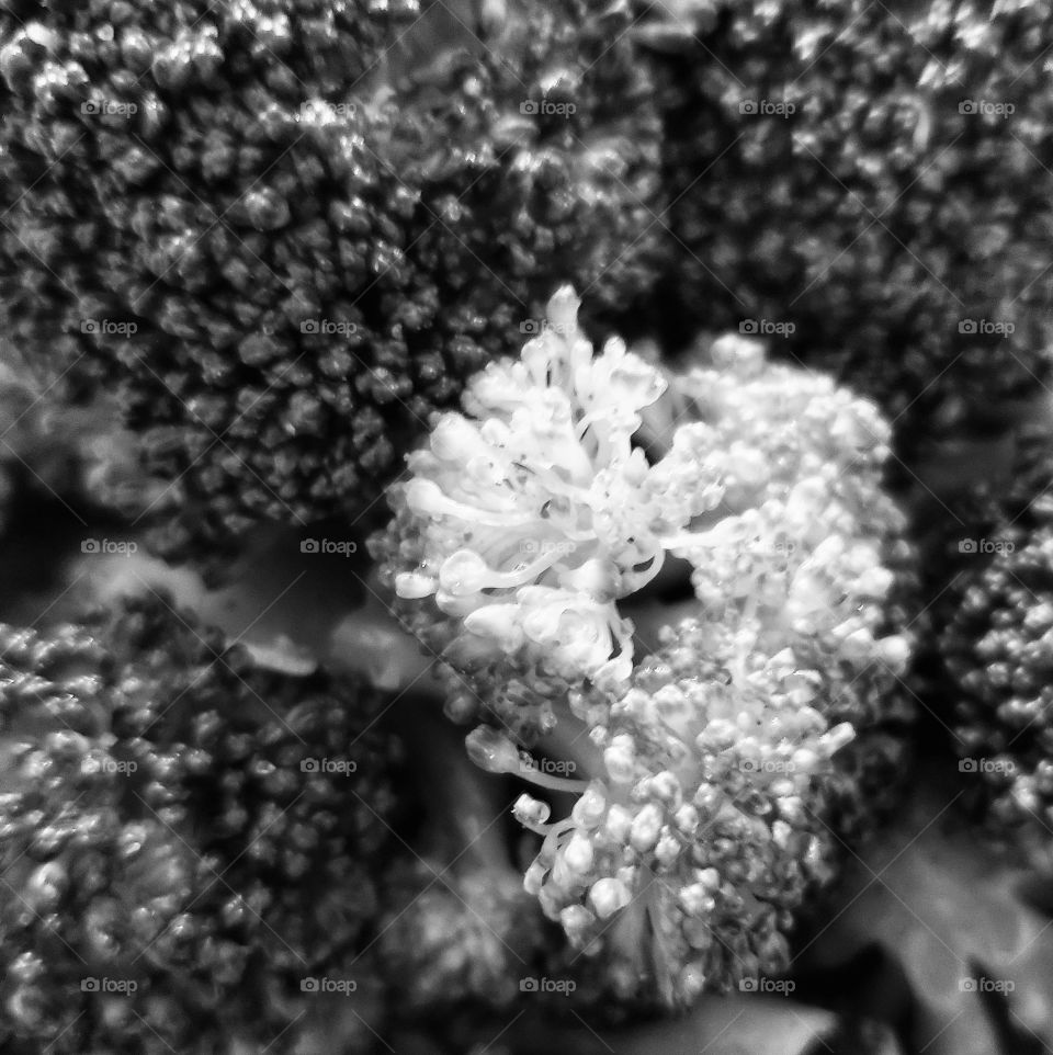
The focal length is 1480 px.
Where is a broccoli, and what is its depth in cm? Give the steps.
Location: (711, 682)
Opposite edges: (568, 287), (738, 978)
Apparent size = √((738 − 568)² + (978 − 287)²) = 712 px
Physical size ≈ 4.5 cm
Depth = focal length × physical size ÷ apparent size = 1480 × 4.5 ÷ 712 = 9.4 cm
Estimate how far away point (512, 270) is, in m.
0.097
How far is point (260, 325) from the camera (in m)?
0.093
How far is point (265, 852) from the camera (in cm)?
9.3
